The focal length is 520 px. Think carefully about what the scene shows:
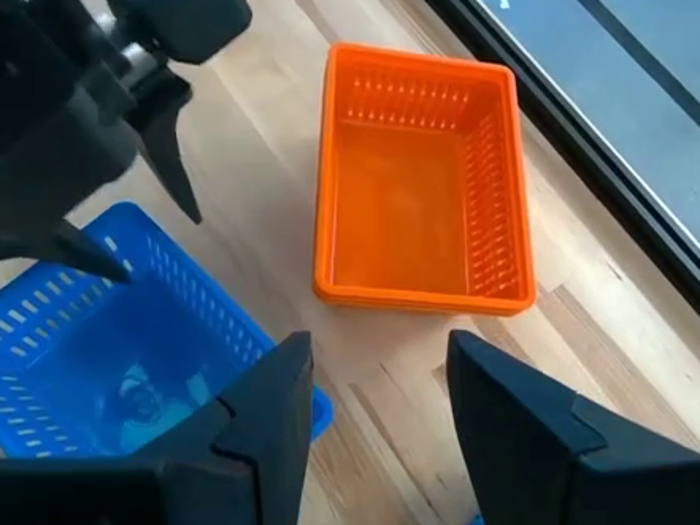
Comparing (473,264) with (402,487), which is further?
(473,264)

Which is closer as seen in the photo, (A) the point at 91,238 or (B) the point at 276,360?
(B) the point at 276,360

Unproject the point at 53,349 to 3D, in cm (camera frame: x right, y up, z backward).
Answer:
(-16.4, -4.8, -27.8)

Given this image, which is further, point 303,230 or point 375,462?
point 303,230

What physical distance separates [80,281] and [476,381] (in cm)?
24.5

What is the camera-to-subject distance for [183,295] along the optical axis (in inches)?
11.72

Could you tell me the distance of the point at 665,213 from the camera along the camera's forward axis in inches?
14.47

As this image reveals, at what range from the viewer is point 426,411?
304 mm

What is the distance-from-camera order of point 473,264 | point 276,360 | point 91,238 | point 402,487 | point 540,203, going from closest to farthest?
point 276,360 → point 91,238 → point 402,487 → point 473,264 → point 540,203

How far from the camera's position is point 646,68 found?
4.896 feet

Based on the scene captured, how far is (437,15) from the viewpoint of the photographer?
1.345ft

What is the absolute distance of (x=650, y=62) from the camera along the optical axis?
1.50 metres

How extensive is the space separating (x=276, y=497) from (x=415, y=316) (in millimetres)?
260

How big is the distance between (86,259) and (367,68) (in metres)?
0.19

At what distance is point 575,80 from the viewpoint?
1.43m

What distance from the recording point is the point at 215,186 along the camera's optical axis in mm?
328

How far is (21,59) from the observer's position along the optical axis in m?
0.15

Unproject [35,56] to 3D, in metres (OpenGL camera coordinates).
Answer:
(-0.094, 0.061, -0.150)

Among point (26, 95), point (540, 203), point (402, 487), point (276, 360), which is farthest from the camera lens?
point (540, 203)

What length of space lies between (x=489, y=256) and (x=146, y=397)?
21.3 cm

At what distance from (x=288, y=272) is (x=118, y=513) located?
28.5cm

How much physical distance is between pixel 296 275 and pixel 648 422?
0.24 m

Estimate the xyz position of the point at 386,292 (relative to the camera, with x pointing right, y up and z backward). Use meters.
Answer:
(0.018, -0.015, -0.254)
